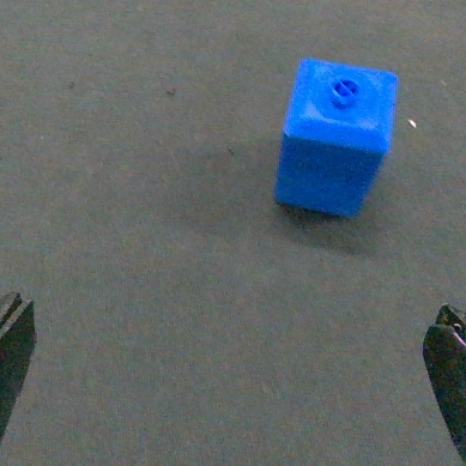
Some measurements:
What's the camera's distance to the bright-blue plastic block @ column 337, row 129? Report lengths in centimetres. Looks like 21.6 cm.
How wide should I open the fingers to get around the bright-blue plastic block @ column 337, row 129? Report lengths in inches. Best guess: 1.8 in.
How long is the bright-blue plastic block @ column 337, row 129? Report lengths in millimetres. It's 79 mm long.
